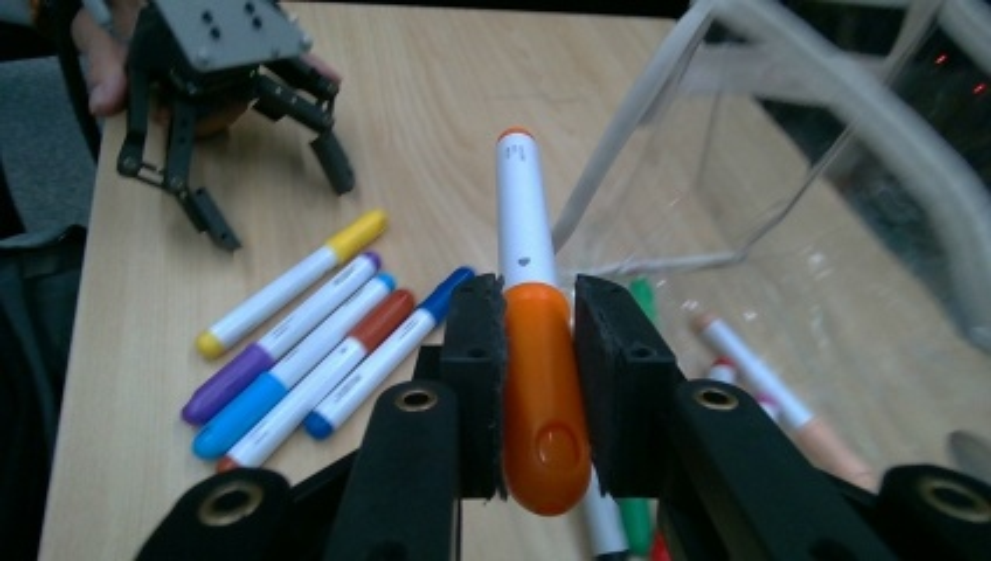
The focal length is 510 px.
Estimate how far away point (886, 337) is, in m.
0.381
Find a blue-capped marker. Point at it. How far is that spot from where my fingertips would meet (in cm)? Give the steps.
Where the fingertips would meet: at (534, 320), depth ≈ 11.2 cm
Blue-capped marker: at (262, 393), depth ≈ 24.9 cm
Forward = object depth - fingertip depth = 24.9 - 11.2 = 13.7 cm
Right of the fingertips ≈ -12.2 cm
Down from the fingertips ≈ 4.7 cm
Straight-line distance = √(forward² + right² + down²) = √(13.7² + (-12.2)² + 4.7²) = 18.9 cm
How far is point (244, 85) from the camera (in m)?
0.298
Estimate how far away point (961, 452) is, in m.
0.334
